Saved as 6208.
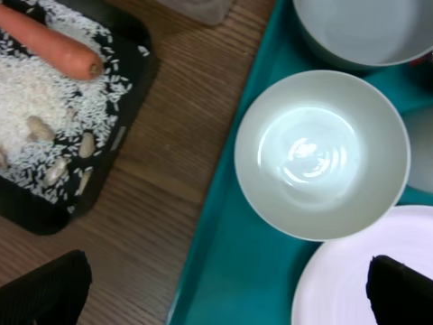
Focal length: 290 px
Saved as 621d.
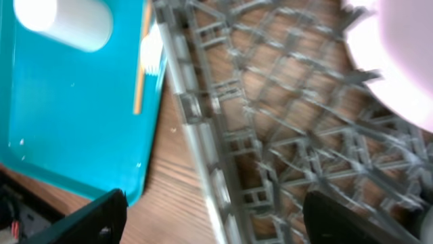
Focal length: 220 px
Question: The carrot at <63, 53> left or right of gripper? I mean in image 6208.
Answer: left

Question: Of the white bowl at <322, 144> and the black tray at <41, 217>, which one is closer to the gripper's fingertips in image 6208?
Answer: the white bowl

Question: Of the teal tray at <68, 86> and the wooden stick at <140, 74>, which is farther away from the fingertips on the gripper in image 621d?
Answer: the teal tray

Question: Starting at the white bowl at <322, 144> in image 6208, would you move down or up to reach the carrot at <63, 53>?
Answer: up

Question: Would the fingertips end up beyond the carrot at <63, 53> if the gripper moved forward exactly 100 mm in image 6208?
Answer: no

